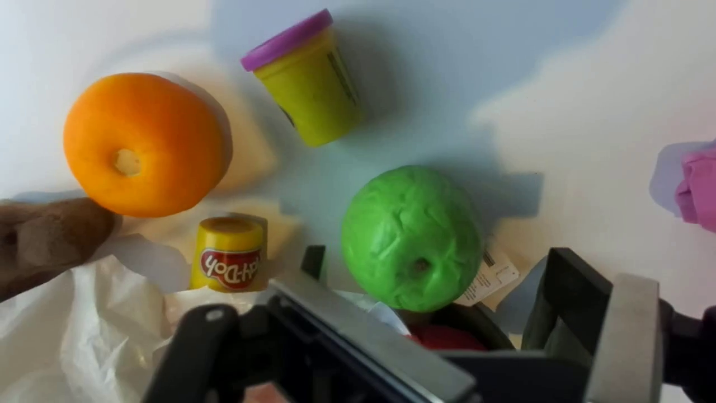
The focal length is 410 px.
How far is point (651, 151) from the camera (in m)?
0.249
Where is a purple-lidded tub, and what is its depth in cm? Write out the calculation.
Location: (315, 92)
Opposite edges: (282, 32), (340, 137)
Size in the image = sqrt((340 - 282)^2 + (137 - 32)^2) = 120 px
True size ≈ 5.7 cm
Distance = focal length * true size / size in the image = 410 * 5.7 / 120 = 19.5 cm
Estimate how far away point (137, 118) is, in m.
0.196
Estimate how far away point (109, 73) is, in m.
0.238
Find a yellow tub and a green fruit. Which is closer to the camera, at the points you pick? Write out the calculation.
Yellow tub: pixel (226, 254), depth ≈ 23.7 cm
Green fruit: pixel (410, 237), depth ≈ 19.8 cm
Comparison: 19.8 < 23.7
Closer to the camera: green fruit
